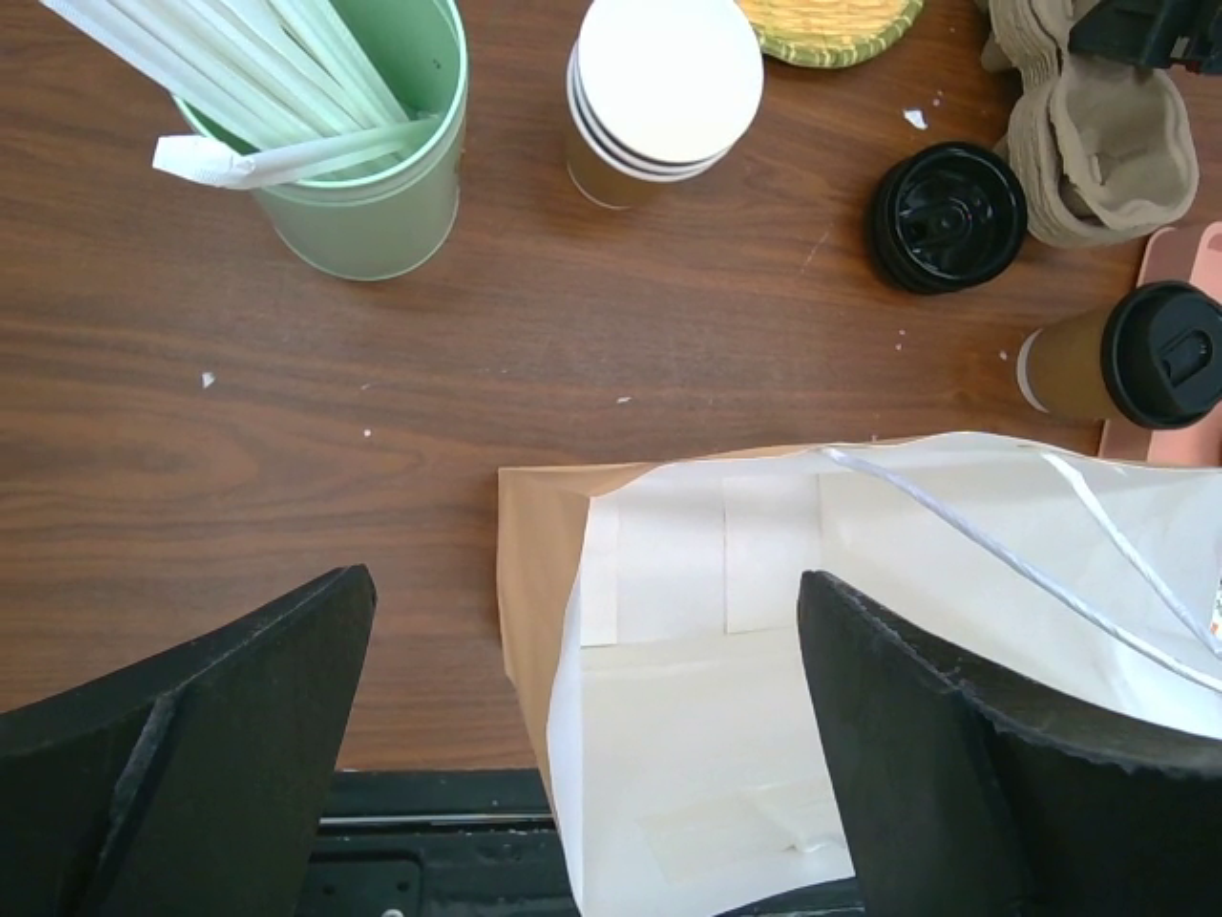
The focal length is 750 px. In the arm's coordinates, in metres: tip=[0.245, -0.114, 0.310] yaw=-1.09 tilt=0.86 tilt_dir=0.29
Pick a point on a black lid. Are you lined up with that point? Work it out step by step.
Black lid: at (1165, 329)
Going straight down, the gripper lands at: (489, 505)
Offset right in the image ≈ 0.376 m
Offset up in the image ≈ 0.105 m
Image right, in the arm's axes = (cos(yaw), sin(yaw)) = (cos(-1.09), sin(-1.09)) = (0.462, -0.887)
Image up, in the arm's axes = (-sin(yaw), cos(yaw)) = (0.887, 0.462)
Move = offset right · image right + offset up · image up = 0.376 · (0.462, -0.887) + 0.105 · (0.887, 0.462) = (0.267, -0.285) m
New position = tip + move = (0.245, -0.114) + (0.267, -0.285) = (0.512, -0.399) m
Distance to move = √(0.267² + (-0.285)²) = 0.391 m
Lined up (within 0.02 m)? 0.391 ≥ 0.02, so no
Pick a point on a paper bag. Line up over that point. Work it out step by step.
Paper bag: at (646, 577)
Going straight down, the gripper lands at: (489, 505)
Offset right in the image ≈ 0.096 m
Offset up in the image ≈ -0.045 m
Image right, in the arm's axes = (cos(yaw), sin(yaw)) = (cos(-1.09), sin(-1.09)) = (0.462, -0.887)
Image up, in the arm's axes = (-sin(yaw), cos(yaw)) = (0.887, 0.462)
Move = offset right · image right + offset up · image up = 0.096 · (0.462, -0.887) + (-0.045) · (0.887, 0.462) = (0.004, -0.106) m
New position = tip + move = (0.245, -0.114) + (0.004, -0.106) = (0.249, -0.220) m
Distance to move = √(0.004² + (-0.106)²) = 0.106 m
Lined up before the move (within 0.02 m)? 0.106 ≥ 0.02, so no
